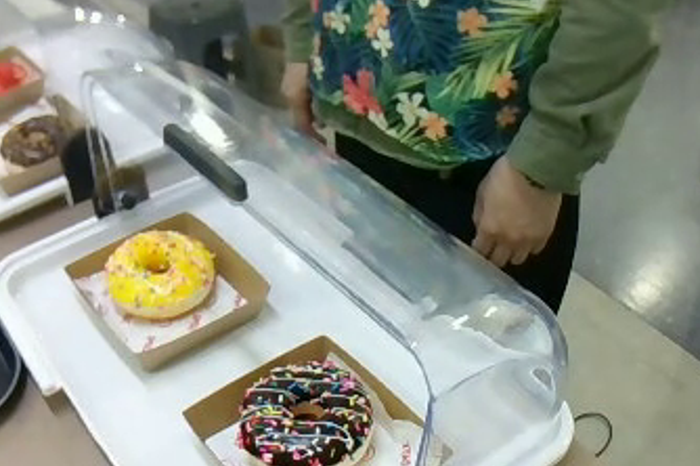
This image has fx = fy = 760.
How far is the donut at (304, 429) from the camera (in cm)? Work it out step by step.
Actual span: about 9.0 cm
Opposite edges: (239, 420), (372, 420)
Span in the image = 372 - 239 = 133 px
Distance = focal length * actual span / span in the image = 760 * 9.0 / 133 = 51.4 cm
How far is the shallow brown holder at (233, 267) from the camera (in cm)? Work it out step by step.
Actual span: about 13.4 cm
Opposite edges: (97, 324), (237, 252)
Span in the image = sqrt((237 - 97)^2 + (324 - 252)^2) = 157 px
Distance = focal length * actual span / span in the image = 760 * 13.4 / 157 = 64.9 cm
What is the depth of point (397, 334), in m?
0.38
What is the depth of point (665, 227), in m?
2.11
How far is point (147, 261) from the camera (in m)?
0.64
